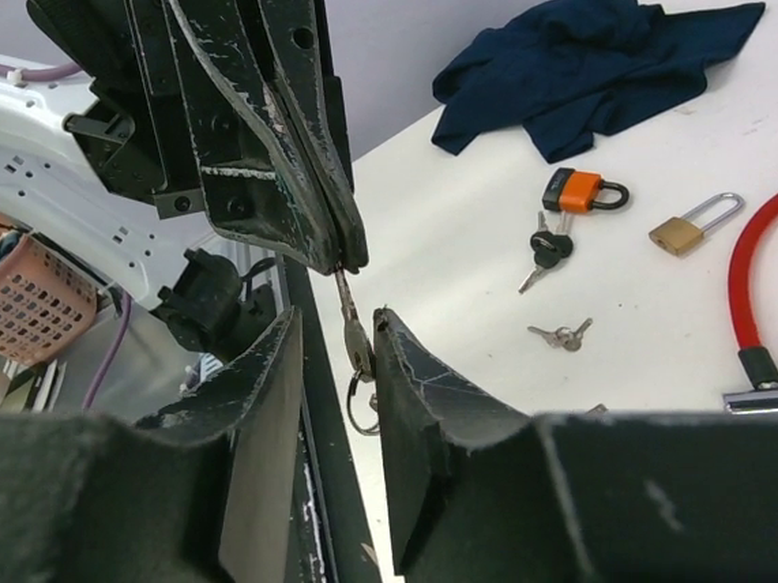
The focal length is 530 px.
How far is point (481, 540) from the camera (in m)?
0.053
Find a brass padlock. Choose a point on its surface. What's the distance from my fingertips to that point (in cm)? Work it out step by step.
Where the fingertips would meet: pixel (338, 318), depth ≈ 14.9 cm
Brass padlock: pixel (676, 234), depth ≈ 42.6 cm
Forward = object depth - fingertip depth = 42.6 - 14.9 = 27.7 cm
Right of the fingertips ≈ 27.0 cm
Down from the fingertips ≈ -3.5 cm
Distance = √(forward² + right² + down²) = √(27.7² + 27.0² + (-3.5)²) = 38.8 cm
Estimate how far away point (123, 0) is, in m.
0.231
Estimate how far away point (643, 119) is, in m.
0.537
